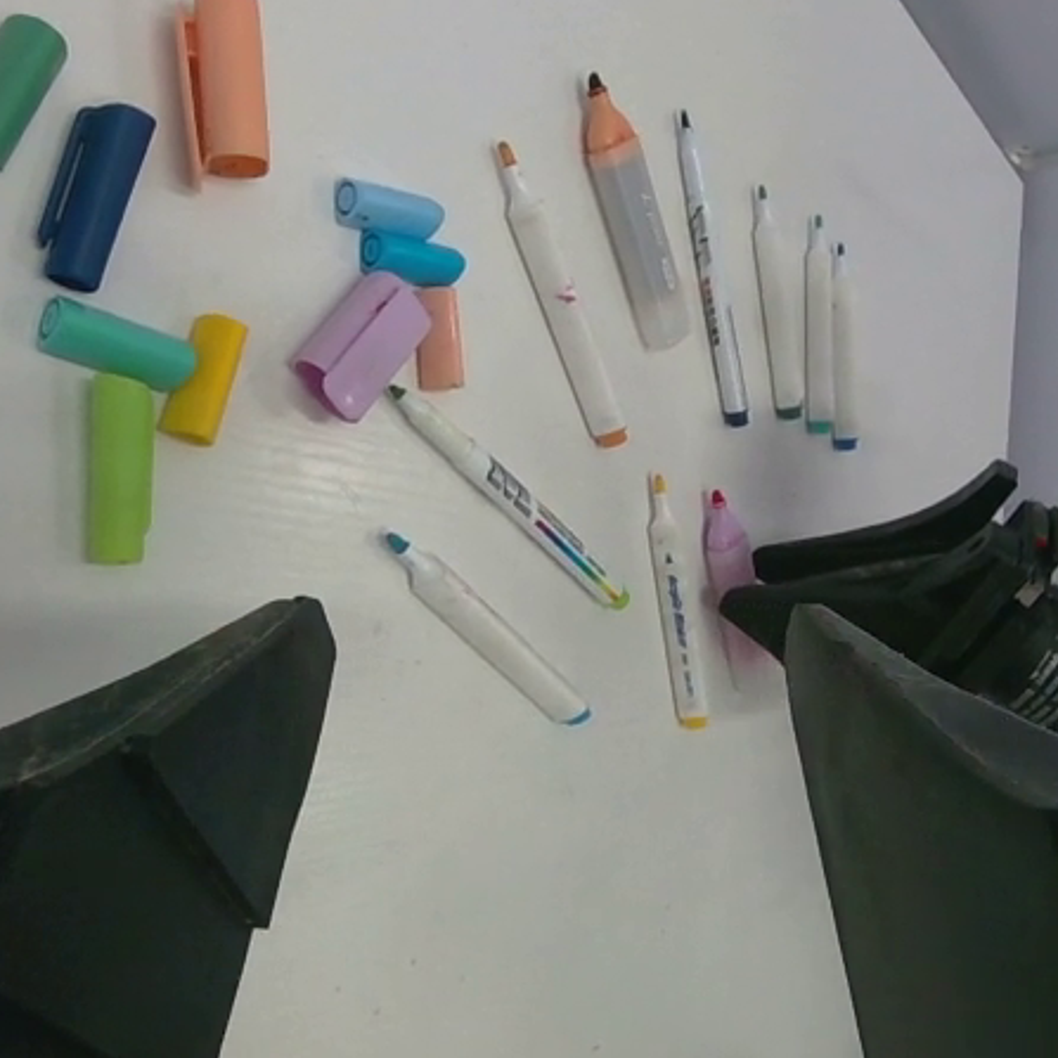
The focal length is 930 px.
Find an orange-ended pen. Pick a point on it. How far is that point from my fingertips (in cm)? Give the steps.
Where the fingertips would meet: at (554, 618), depth ~ 15.0 cm
Orange-ended pen: at (611, 147), depth ~ 33.0 cm
Ahead = object depth - fingertip depth = 33.0 - 15.0 = 18.0 cm
Right of the fingertips ~ 1.5 cm
Down from the fingertips ~ -14.8 cm
Straight-line distance = sqrt(ahead**2 + right**2 + down**2) = sqrt(18.0**2 + 1.5**2 + (-14.8)**2) = 23.4 cm
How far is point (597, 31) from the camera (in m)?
0.339
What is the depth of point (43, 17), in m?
0.195
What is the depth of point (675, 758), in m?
0.398
